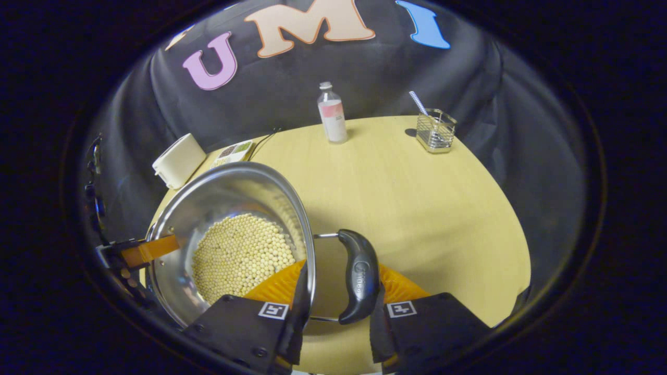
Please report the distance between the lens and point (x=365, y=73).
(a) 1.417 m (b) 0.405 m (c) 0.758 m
(b) 0.405 m

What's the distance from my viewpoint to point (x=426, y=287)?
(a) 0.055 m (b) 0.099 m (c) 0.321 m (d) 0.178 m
(d) 0.178 m

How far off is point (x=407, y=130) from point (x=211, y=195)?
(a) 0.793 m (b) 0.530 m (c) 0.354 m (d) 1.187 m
(b) 0.530 m

